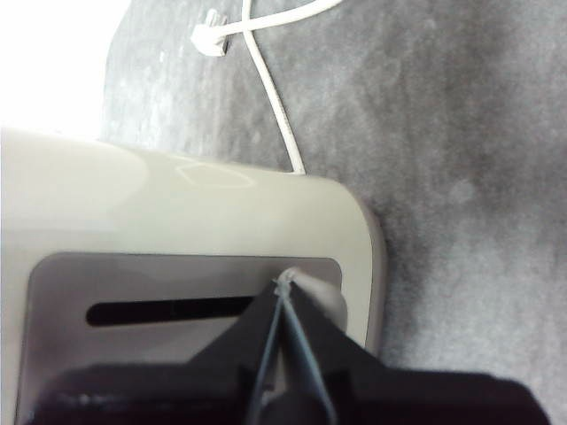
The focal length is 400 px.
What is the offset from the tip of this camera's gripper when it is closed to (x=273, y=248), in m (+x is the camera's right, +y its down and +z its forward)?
(-0.006, -0.012, 0.018)

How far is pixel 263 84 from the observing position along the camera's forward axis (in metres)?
0.332

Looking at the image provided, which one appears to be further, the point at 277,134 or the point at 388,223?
the point at 277,134

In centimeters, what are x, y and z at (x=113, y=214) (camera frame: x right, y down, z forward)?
(-5.4, 0.1, 12.3)

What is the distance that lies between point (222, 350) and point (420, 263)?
0.134 metres

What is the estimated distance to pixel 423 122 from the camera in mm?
199

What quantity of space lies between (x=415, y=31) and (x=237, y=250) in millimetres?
151

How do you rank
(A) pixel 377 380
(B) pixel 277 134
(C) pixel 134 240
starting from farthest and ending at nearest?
(B) pixel 277 134 → (C) pixel 134 240 → (A) pixel 377 380

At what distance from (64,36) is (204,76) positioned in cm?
67.1

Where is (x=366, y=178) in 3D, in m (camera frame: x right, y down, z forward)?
(0.043, -0.019, 0.228)

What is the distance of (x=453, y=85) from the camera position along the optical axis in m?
0.187

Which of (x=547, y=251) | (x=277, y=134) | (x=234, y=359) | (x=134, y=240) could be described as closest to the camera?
(x=234, y=359)

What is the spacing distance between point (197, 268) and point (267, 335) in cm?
4.8

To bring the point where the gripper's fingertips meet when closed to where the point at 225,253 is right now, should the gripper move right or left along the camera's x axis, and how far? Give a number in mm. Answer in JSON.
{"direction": "left", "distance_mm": 23}

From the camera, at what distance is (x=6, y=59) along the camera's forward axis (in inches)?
35.15

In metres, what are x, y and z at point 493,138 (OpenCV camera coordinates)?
(0.086, -0.031, 0.170)

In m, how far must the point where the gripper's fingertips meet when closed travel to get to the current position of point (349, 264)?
0.049

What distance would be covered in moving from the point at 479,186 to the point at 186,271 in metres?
0.127

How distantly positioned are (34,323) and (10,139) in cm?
5.6

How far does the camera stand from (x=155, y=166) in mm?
143

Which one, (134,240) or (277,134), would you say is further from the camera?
(277,134)

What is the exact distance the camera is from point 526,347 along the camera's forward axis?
153 mm

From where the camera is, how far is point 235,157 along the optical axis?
368mm

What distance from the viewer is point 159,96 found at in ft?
1.865

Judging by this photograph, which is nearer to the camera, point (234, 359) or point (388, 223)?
point (234, 359)

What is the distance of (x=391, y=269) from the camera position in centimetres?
20.8

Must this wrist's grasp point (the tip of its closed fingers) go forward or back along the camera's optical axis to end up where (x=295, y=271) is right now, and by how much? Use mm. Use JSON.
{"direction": "forward", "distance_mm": 22}
